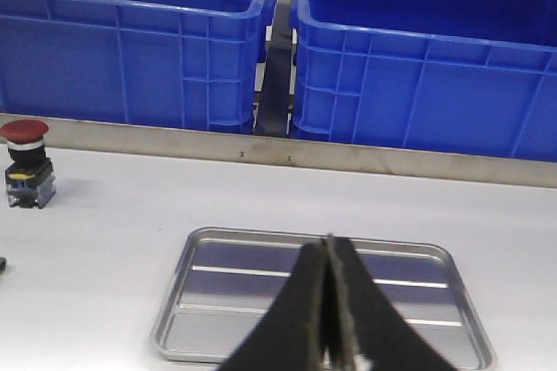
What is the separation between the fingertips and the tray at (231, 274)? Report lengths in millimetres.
Approx. 307mm
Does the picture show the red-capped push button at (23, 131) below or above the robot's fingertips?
Above
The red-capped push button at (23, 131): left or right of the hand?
Left
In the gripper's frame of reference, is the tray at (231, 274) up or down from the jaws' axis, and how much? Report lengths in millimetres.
172mm down
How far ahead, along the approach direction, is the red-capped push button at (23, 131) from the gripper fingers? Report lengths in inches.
Approx. 12in
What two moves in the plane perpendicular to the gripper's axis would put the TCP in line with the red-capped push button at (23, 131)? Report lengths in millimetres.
263mm to the left / 73mm down
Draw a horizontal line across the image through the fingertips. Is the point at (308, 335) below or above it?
Below
